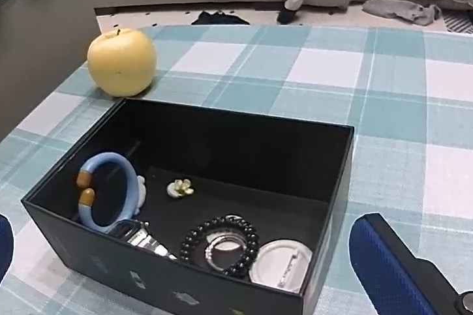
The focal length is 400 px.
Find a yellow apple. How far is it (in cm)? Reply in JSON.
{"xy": [121, 62], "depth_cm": 41.0}
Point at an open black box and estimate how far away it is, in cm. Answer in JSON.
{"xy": [172, 293], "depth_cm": 20.0}
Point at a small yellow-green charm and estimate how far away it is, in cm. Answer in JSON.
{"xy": [180, 187], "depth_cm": 30.4}
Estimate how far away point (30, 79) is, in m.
0.522
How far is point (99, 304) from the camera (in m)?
0.237
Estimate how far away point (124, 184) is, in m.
0.311
